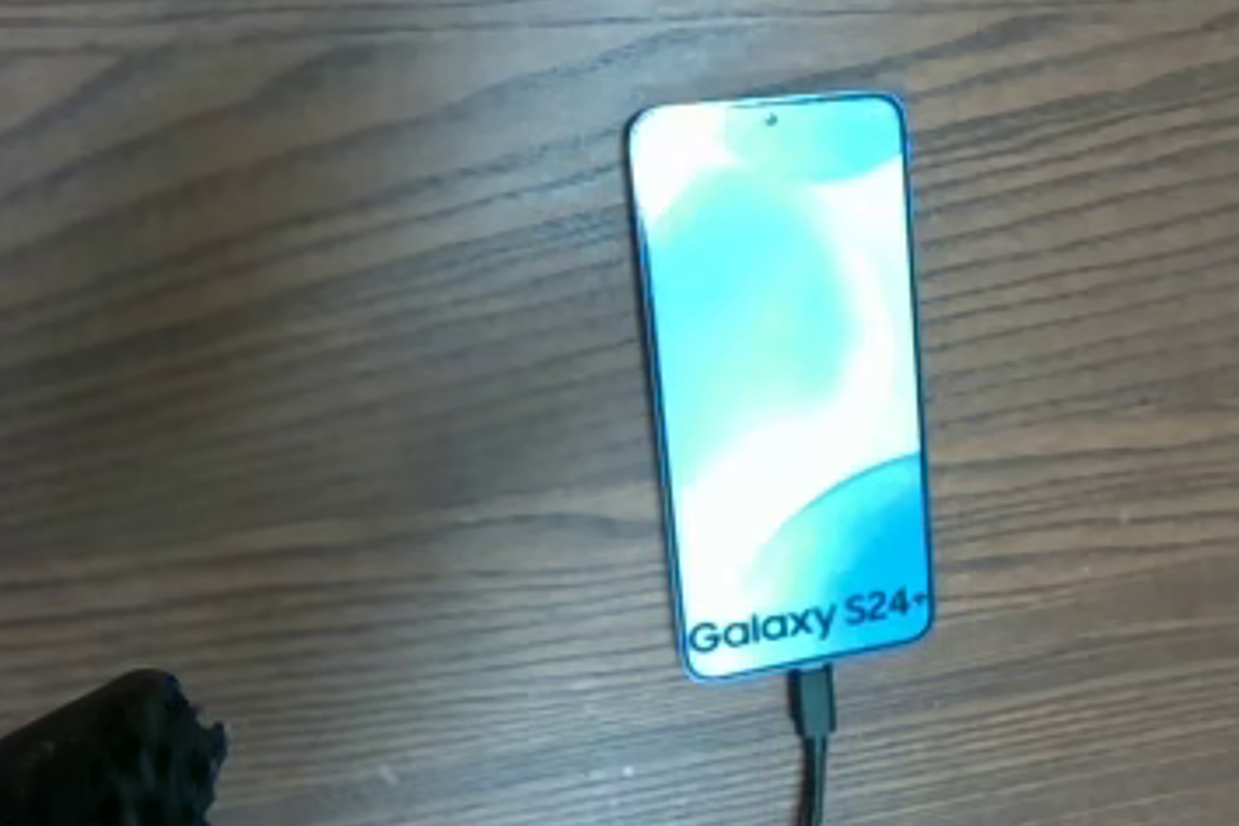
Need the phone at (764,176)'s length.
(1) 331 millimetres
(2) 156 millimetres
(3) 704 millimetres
(2) 156 millimetres
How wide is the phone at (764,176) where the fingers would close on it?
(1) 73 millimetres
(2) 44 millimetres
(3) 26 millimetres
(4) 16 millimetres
(1) 73 millimetres
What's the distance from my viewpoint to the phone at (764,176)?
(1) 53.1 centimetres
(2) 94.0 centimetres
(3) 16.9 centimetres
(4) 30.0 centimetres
(4) 30.0 centimetres
